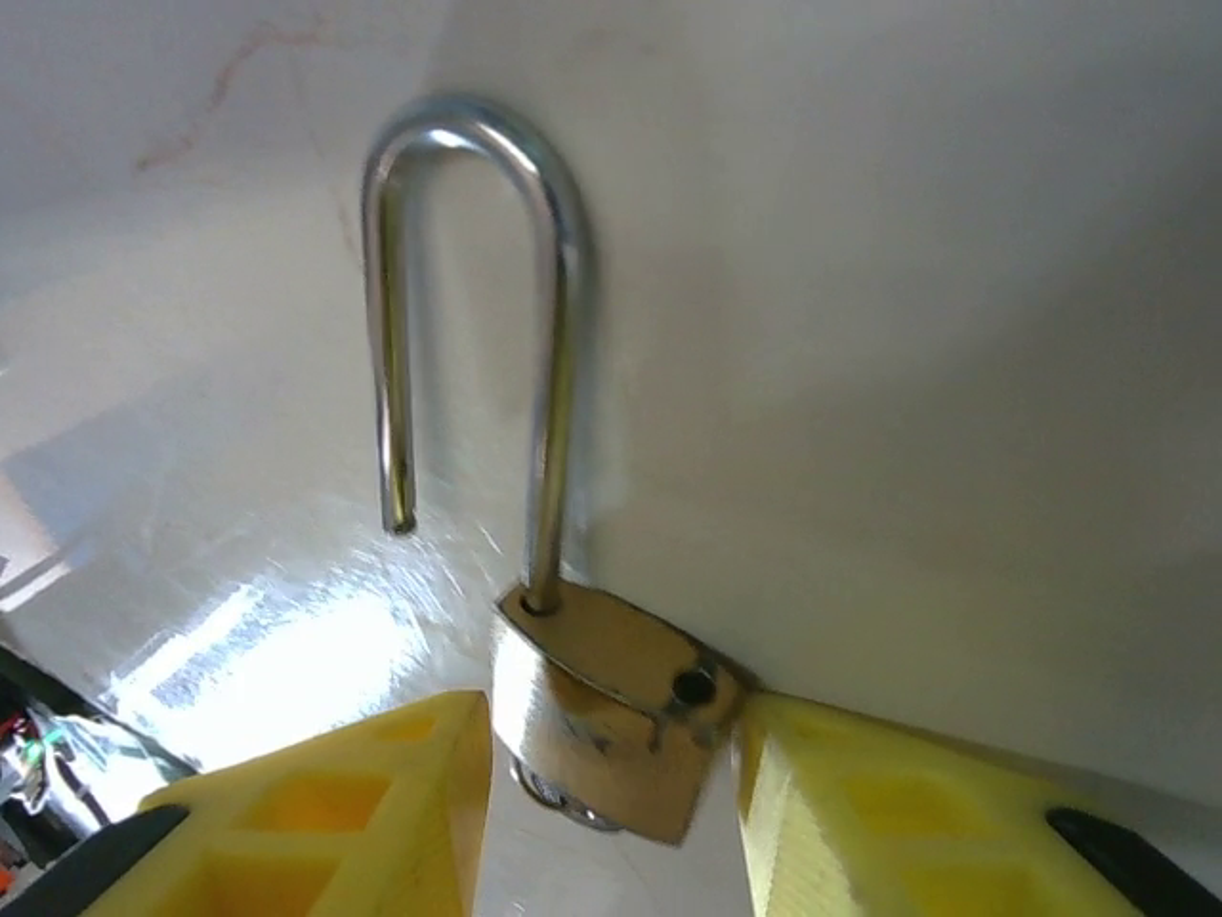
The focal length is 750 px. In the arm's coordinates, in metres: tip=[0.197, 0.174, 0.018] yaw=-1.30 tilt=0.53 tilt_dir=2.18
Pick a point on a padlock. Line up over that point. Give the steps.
Padlock: at (615, 703)
Spot straight below the gripper: (617, 727)
Error right in the picture ≈ 0.003 m
Error up in the picture ≈ 0.013 m
Picture right, in the arm's axes = (cos(yaw), sin(yaw)) = (cos(-1.30), sin(-1.30)) = (0.267, -0.964)
Picture up, in the arm's axes = (-sin(yaw), cos(yaw)) = (0.964, 0.267)
Move = error right * picture right + error up * picture up = 0.003 * (0.267, -0.964) + 0.013 * (0.964, 0.267) = (0.013, 0.001) m
Goal = tip + move = (0.197, 0.174) + (0.013, 0.001) = (0.210, 0.175) m
Length of the move = sqrt(0.013^2 + 0.001^2) = 0.013 m
Lined up before moving (within 0.02 m)? 0.013 < 0.02, so yes
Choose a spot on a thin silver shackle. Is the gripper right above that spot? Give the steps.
Thin silver shackle: at (556, 287)
Spot straight below the gripper: (617, 727)
Error right in the picture ≈ -0.011 m
Error up in the picture ≈ 0.054 m
Picture right, in the arm's axes = (cos(yaw), sin(yaw)) = (cos(-1.30), sin(-1.30)) = (0.267, -0.964)
Picture up, in the arm's axes = (-sin(yaw), cos(yaw)) = (0.964, 0.267)
Move = error right * picture right + error up * picture up = -0.011 * (0.267, -0.964) + 0.054 * (0.964, 0.267) = (0.049, 0.025) m
Goal = tip + move = (0.197, 0.174) + (0.049, 0.025) = (0.246, 0.199) m
Length of the move = sqrt(0.049^2 + 0.025^2) = 0.055 m
Lined up (within 0.02 m)? 0.055 >= 0.02, so no
